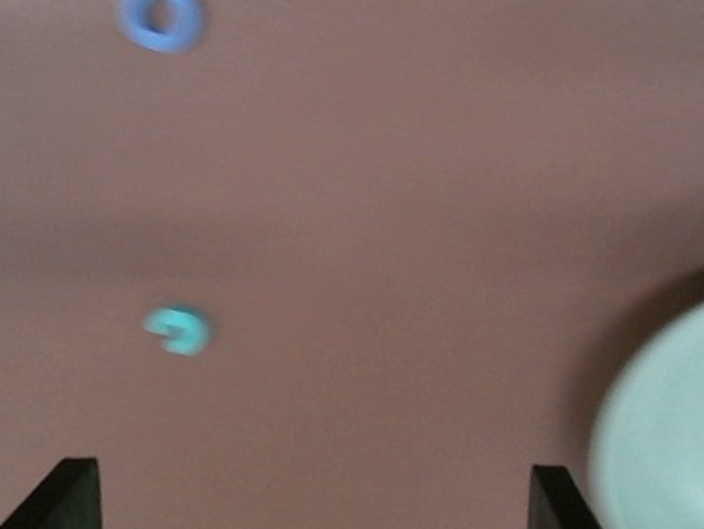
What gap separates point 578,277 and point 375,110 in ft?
0.425

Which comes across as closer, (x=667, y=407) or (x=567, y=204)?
(x=567, y=204)

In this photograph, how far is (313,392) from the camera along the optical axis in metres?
0.398

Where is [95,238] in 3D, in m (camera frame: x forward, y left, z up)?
(0.375, 0.132, 0.014)

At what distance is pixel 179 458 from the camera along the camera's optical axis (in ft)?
1.386

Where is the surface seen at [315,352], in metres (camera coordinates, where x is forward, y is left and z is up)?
(0.389, 0.019, -0.046)

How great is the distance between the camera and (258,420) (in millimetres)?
408

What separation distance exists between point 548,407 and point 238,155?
20.7cm

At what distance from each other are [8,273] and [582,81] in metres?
0.306

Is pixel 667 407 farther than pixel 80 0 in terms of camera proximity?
Yes

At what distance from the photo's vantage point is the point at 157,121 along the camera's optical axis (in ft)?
1.145

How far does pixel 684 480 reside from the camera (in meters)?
0.389

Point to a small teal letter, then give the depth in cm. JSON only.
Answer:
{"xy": [179, 330], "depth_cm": 38.5}

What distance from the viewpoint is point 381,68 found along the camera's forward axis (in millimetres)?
330

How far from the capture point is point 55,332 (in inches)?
15.69

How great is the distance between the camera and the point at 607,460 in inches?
14.82

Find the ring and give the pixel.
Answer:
(160, 14)

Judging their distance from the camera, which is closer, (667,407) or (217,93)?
(217,93)

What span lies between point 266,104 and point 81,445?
0.228 meters
